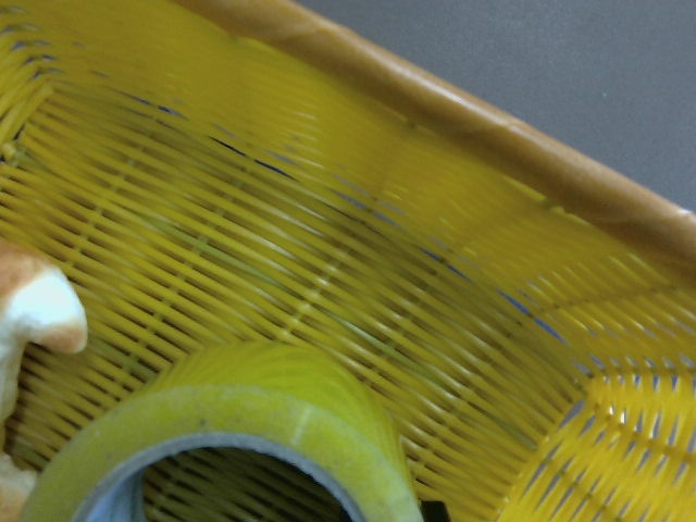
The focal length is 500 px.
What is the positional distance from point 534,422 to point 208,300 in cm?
11.9

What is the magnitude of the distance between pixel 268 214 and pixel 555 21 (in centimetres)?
12.1

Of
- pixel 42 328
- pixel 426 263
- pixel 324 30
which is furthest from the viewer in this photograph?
pixel 426 263

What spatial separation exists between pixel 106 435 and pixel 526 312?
12.8cm

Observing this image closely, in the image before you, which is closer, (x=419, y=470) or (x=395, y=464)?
(x=395, y=464)

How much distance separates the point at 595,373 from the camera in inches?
6.58

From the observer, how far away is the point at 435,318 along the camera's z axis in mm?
171

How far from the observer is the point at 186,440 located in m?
0.108

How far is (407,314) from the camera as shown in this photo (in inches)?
6.77

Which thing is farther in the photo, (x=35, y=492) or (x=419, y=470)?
(x=419, y=470)

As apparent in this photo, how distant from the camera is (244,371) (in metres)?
0.121

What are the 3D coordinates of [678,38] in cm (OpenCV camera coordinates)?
(11.6, -7.8, 17.6)

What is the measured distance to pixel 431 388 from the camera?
17.3cm

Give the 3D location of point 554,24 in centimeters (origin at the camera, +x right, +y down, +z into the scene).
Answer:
(7.2, -8.3, 17.7)

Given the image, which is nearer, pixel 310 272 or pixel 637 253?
pixel 637 253

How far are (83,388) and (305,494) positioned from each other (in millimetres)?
85

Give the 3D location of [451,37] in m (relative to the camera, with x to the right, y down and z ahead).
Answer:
(0.036, -0.078, 0.177)

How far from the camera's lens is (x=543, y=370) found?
17.1cm

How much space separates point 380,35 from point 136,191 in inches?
3.97

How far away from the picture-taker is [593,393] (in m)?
0.167

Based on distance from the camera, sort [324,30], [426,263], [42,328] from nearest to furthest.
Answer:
[324,30], [42,328], [426,263]

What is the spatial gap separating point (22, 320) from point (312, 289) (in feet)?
0.281

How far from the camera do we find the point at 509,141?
0.111 meters
